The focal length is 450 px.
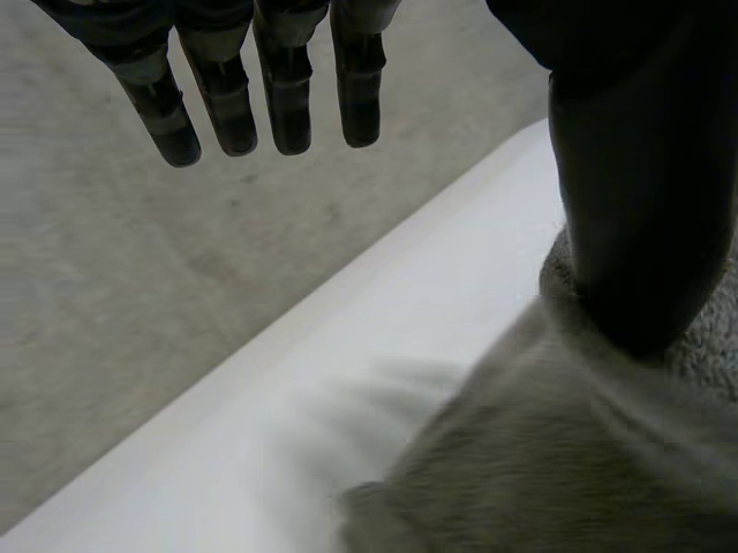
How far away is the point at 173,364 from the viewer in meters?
0.51

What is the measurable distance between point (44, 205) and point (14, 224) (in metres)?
0.03

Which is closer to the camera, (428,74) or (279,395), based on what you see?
(279,395)

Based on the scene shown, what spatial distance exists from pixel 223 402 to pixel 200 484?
0.379 ft

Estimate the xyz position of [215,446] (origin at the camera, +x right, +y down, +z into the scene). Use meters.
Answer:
(-0.121, 0.129, 0.350)

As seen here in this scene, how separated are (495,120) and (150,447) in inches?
29.13

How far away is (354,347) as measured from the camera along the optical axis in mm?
388

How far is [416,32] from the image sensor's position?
2.440 ft

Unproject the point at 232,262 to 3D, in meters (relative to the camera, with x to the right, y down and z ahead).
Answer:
(-0.169, -0.022, 0.556)

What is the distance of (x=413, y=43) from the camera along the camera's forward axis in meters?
0.74

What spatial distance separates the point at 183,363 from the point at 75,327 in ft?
0.38

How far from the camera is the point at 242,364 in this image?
48.9 cm

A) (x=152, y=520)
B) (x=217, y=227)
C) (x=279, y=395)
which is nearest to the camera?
(x=152, y=520)

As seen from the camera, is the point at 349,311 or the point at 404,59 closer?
the point at 349,311

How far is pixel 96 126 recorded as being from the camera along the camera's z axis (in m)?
0.49

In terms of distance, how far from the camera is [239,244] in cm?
56.2

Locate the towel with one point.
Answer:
(554, 462)

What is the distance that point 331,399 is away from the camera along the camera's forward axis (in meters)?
0.33
